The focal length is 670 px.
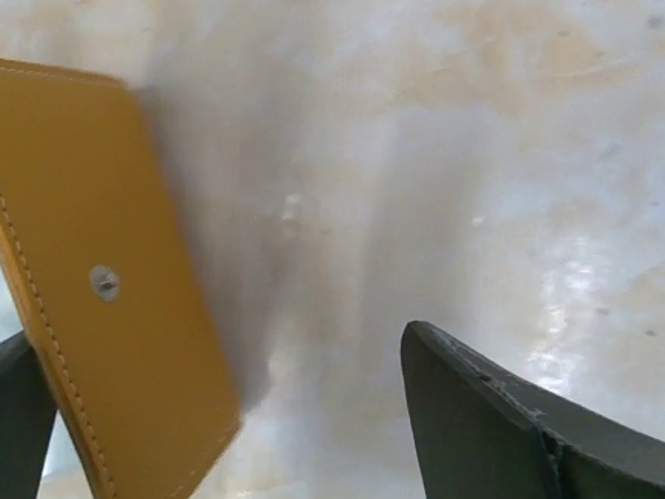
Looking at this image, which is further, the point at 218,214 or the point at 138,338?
the point at 218,214

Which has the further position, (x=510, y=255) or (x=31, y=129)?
(x=510, y=255)

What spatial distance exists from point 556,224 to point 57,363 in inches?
5.22

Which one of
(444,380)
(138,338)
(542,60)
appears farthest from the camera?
(542,60)

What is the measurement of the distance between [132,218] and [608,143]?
12.7 centimetres

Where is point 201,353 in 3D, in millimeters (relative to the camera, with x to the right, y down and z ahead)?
(-36, 29, 180)

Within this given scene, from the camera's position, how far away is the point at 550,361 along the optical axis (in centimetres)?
18.9

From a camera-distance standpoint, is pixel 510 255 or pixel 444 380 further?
pixel 510 255

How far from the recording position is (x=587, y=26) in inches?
7.23

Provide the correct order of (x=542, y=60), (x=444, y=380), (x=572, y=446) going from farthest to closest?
(x=542, y=60) > (x=444, y=380) > (x=572, y=446)

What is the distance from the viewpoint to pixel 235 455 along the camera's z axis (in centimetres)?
19.8

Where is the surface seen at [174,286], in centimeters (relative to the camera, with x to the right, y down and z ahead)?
(-4.4, 1.0, 17.8)

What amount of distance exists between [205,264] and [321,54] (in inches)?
2.75

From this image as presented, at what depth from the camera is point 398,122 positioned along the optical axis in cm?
18.9

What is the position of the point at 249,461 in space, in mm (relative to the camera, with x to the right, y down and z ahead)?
(-25, 63, 198)

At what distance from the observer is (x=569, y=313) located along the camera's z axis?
18.8 centimetres

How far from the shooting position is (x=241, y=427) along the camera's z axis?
196 mm

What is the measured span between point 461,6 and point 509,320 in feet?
0.28

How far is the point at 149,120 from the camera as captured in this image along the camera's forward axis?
195mm

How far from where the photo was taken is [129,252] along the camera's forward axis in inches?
6.34

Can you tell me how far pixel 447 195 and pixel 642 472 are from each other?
0.12m

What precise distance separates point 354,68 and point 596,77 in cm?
6.4

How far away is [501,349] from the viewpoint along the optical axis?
190mm
